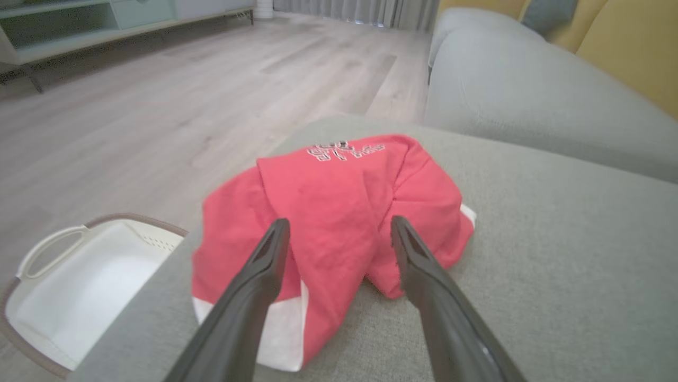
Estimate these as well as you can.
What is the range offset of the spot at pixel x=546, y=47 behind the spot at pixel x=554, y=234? 81.8 centimeters.
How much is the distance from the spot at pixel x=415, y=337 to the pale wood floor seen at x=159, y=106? 138.2 centimeters.
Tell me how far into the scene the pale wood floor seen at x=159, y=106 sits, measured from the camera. 112.4 centimeters.
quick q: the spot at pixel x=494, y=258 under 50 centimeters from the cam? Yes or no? Yes.
